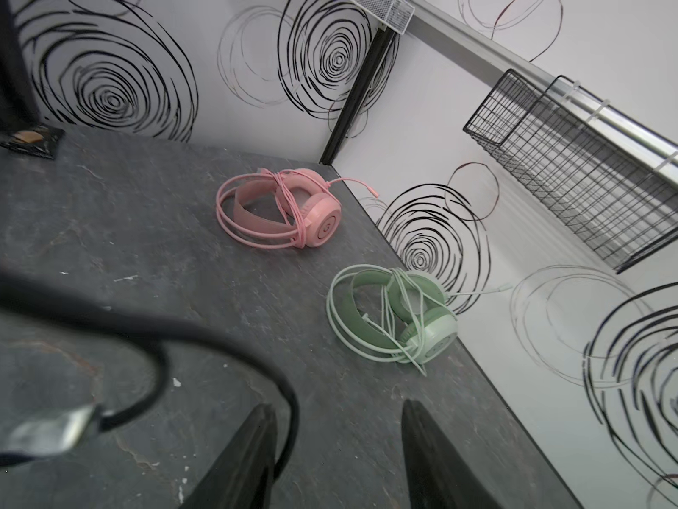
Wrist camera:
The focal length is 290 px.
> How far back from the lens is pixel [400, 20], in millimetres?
640 millimetres
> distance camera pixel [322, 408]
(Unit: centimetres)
37.4 centimetres
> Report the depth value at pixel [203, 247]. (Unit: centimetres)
45.0 centimetres
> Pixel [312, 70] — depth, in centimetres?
70.6 centimetres
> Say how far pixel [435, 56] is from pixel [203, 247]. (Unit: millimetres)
647 millimetres
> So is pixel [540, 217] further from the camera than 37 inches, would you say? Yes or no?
no
